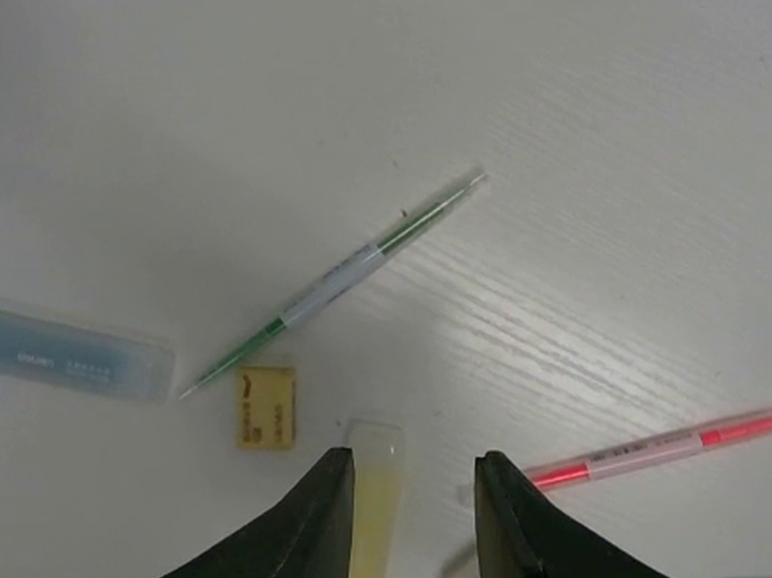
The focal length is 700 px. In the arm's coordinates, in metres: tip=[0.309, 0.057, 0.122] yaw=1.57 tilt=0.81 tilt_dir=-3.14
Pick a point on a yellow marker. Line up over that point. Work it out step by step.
Yellow marker: at (374, 441)
Going straight down, the gripper lands at: (417, 398)
Gap right in the picture ≈ -0.018 m
Gap up in the picture ≈ -0.018 m
Picture right, in the arm's axes = (cos(yaw), sin(yaw)) = (cos(1.57), sin(1.57)) = (0.001, 1.000)
Picture up, in the arm's axes = (-sin(yaw), cos(yaw)) = (-1.000, 0.001)
Move = gap right × picture right + gap up × picture up = -0.018 × (0.001, 1.000) + (-0.018) × (-1.000, 0.001) = (0.018, -0.018) m
New position = tip + move = (0.309, 0.057) + (0.018, -0.018) = (0.327, 0.039) m
Distance to move = √(0.018² + (-0.018)²) = 0.025 m
Lined up before moving (within 0.02 m)? 0.025 ≥ 0.02, so no
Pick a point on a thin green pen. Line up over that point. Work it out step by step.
Thin green pen: at (374, 255)
Going straight down, the gripper lands at: (417, 398)
Gap right in the picture ≈ -0.017 m
Gap up in the picture ≈ 0.058 m
Picture right, in the arm's axes = (cos(yaw), sin(yaw)) = (cos(1.57), sin(1.57)) = (0.001, 1.000)
Picture up, in the arm's axes = (-sin(yaw), cos(yaw)) = (-1.000, 0.001)
Move = gap right × picture right + gap up × picture up = -0.017 × (0.001, 1.000) + 0.058 × (-1.000, 0.001) = (-0.058, -0.017) m
New position = tip + move = (0.309, 0.057) + (-0.058, -0.017) = (0.251, 0.040) m
Distance to move = √((-0.058)² + (-0.017)²) = 0.060 m
Lined up before moving (within 0.02 m)? 0.060 ≥ 0.02, so no
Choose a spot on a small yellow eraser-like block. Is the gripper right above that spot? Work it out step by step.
Small yellow eraser-like block: at (264, 392)
Going straight down, the gripper lands at: (417, 398)
Gap right in the picture ≈ -0.061 m
Gap up in the picture ≈ 0.004 m
Picture right, in the arm's axes = (cos(yaw), sin(yaw)) = (cos(1.57), sin(1.57)) = (0.001, 1.000)
Picture up, in the arm's axes = (-sin(yaw), cos(yaw)) = (-1.000, 0.001)
Move = gap right × picture right + gap up × picture up = -0.061 × (0.001, 1.000) + 0.004 × (-1.000, 0.001) = (-0.004, -0.061) m
New position = tip + move = (0.309, 0.057) + (-0.004, -0.061) = (0.305, -0.004) m
Distance to move = √((-0.004)² + (-0.061)²) = 0.061 m
Lined up (within 0.02 m)? 0.061 ≥ 0.02, so no
